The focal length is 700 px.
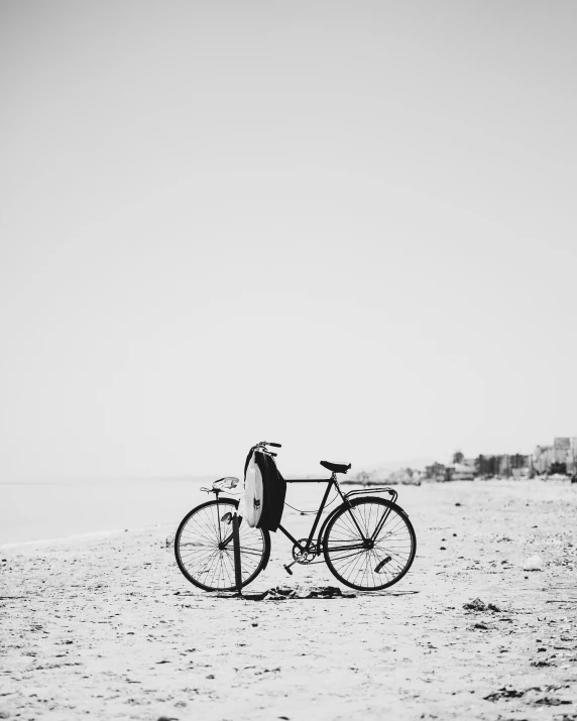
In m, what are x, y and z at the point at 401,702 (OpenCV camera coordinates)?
(0.64, 1.94, 3.94)

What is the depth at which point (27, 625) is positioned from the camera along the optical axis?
6223 millimetres

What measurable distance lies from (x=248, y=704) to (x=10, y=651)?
2283mm

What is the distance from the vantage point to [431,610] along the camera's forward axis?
6645 millimetres

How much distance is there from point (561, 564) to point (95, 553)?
7.95 m

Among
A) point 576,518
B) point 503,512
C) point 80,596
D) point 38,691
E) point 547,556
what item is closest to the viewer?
point 38,691

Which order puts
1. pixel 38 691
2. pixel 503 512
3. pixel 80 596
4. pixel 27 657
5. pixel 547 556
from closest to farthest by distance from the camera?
pixel 38 691 < pixel 27 657 < pixel 80 596 < pixel 547 556 < pixel 503 512

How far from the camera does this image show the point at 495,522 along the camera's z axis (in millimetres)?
17125

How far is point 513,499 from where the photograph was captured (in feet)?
104

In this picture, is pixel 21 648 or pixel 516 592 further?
pixel 516 592

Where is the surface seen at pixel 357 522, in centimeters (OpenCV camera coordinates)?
(77, 181, 778)

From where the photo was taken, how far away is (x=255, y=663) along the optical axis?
4.82 metres

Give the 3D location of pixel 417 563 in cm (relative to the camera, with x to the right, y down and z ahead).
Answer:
(186, 293, 1005)

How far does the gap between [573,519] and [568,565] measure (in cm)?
911

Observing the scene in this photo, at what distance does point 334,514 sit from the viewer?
7.66m

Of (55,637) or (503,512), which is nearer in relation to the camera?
(55,637)

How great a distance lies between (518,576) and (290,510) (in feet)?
51.9

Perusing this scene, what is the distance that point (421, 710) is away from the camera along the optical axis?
3.80 metres

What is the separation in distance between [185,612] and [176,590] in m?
1.37

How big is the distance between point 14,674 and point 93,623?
1.64m

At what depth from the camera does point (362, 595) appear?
764cm

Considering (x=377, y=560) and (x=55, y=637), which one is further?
(x=377, y=560)

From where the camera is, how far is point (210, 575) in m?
8.24
